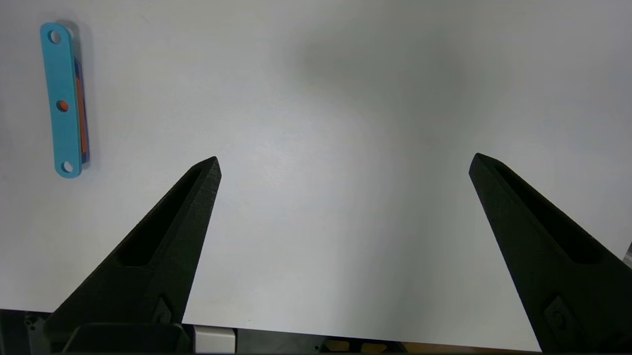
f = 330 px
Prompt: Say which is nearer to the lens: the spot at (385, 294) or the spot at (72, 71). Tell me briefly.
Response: Closer: the spot at (72, 71)

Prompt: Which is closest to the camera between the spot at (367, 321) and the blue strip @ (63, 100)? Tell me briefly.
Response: Closer: the blue strip @ (63, 100)

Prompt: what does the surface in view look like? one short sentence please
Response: it's a smooth, plain whitish-grey surface, like a tabletop.

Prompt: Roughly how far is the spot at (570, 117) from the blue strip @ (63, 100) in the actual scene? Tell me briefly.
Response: Estimated: 40.9 cm.

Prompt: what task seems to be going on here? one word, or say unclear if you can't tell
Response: unclear

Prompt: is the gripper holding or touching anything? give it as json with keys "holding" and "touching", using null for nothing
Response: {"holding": null, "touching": null}

